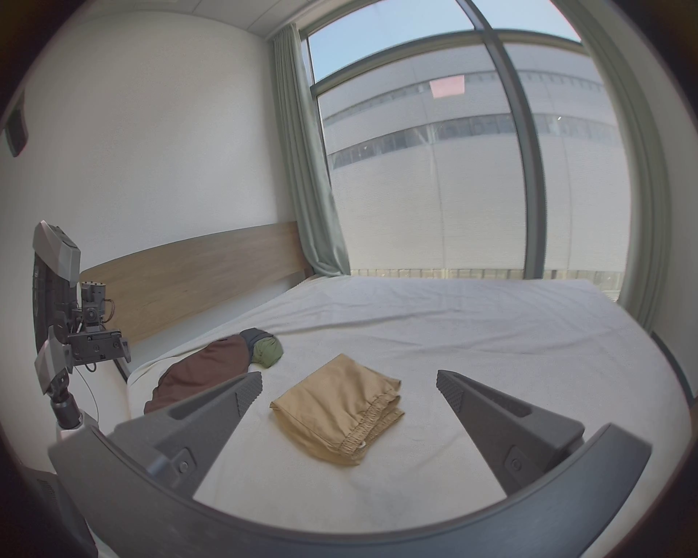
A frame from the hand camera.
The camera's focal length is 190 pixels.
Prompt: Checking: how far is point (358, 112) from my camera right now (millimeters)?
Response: about 1132 millimeters

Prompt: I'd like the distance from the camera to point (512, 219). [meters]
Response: about 0.911 meters

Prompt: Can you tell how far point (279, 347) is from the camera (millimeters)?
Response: about 622 millimeters

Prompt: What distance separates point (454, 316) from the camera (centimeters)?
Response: about 67.4 centimeters

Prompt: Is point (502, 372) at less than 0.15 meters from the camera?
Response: no

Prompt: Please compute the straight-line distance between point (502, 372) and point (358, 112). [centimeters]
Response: about 171.9 centimeters

